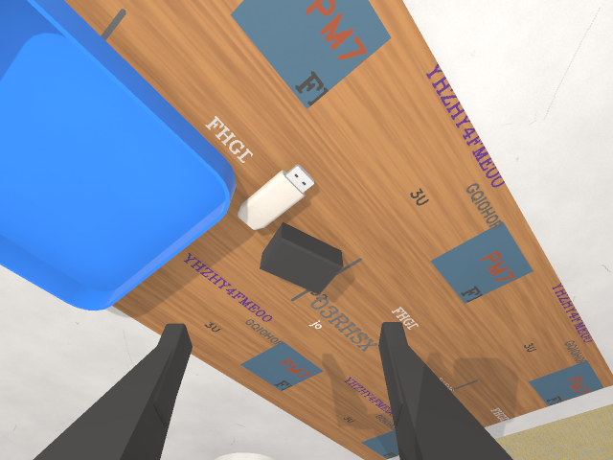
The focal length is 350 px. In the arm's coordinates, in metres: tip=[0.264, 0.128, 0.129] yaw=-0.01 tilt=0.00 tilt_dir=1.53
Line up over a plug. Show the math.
Plug: pixel (275, 197)
Spot straight below the gripper: (293, 204)
Offset right in the picture ≈ -0.010 m
Offset up in the picture ≈ 0.006 m
Picture right, in the arm's axes = (cos(yaw), sin(yaw)) = (cos(-0.01), sin(-0.01)) = (1.000, -0.010)
Picture up, in the arm's axes = (-sin(yaw), cos(yaw)) = (0.010, 1.000)
Move = offset right · picture right + offset up · picture up = -0.010 · (1.000, -0.010) + 0.006 · (0.010, 1.000) = (-0.010, 0.006) m
Target = tip + move = (0.264, 0.128) + (-0.010, 0.006) = (0.254, 0.134) m
Length of the move = √((-0.010)² + 0.006²) = 0.012 m
Lined up before moving (within 0.02 m)? 0.012 < 0.02, so yes
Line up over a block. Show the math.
Block: pixel (301, 259)
Spot straight below the gripper: (293, 204)
Offset right in the picture ≈ 0.003 m
Offset up in the picture ≈ -0.030 m
Picture right, in the arm's axes = (cos(yaw), sin(yaw)) = (cos(-0.01), sin(-0.01)) = (1.000, -0.010)
Picture up, in the arm's axes = (-sin(yaw), cos(yaw)) = (0.010, 1.000)
Move = offset right · picture right + offset up · picture up = 0.003 · (1.000, -0.010) + (-0.030) · (0.010, 1.000) = (0.003, -0.030) m
Target = tip + move = (0.264, 0.128) + (0.003, -0.030) = (0.267, 0.098) m
Length of the move = √(0.003² + (-0.030)²) = 0.030 m
Lined up before moving (within 0.02 m)? 0.030 ≥ 0.02, so no
